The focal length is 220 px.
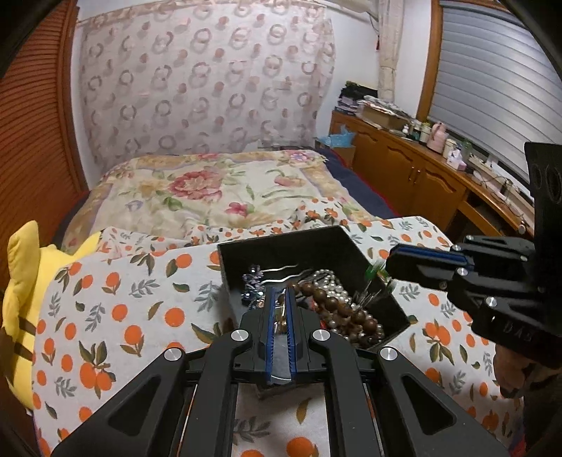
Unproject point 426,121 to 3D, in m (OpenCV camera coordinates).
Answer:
(1.291, -1.042, 1.379)

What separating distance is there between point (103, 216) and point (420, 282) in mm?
914

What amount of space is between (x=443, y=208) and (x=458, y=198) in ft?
0.433

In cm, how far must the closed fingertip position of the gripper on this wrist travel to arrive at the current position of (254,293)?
7.6

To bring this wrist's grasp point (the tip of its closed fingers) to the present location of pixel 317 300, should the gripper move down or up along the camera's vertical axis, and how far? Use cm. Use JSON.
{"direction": "down", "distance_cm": 2.1}

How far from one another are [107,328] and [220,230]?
1.771 ft

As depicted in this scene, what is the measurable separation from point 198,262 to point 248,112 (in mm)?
1858

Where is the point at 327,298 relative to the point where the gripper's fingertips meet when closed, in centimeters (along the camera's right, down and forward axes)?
(4.2, 1.9, 5.8)

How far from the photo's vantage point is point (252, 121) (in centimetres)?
175.0

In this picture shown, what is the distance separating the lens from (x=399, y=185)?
1.369 metres

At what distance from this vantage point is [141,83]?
113.1 centimetres

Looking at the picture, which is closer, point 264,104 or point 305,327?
point 305,327

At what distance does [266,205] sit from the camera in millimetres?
843

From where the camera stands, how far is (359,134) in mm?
1650

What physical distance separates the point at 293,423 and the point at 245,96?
79.80 inches

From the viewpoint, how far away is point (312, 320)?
0.306ft

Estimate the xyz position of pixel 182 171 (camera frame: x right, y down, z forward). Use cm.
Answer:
(-51.7, -35.6, 101.4)

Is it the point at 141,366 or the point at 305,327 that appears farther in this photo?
the point at 141,366

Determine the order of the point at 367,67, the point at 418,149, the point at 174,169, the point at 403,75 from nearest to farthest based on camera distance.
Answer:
1. the point at 174,169
2. the point at 418,149
3. the point at 403,75
4. the point at 367,67

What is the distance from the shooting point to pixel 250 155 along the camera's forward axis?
1.221 meters

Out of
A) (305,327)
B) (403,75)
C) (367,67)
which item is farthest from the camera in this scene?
(367,67)

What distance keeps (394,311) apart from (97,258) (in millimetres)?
462

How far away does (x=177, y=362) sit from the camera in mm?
60

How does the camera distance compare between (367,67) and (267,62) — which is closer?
(267,62)

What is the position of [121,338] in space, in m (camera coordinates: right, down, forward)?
(-0.156, 0.097, 0.151)

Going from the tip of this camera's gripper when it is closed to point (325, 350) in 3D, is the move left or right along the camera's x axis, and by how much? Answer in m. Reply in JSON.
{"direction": "right", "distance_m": 0.017}

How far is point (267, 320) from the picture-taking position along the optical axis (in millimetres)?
93
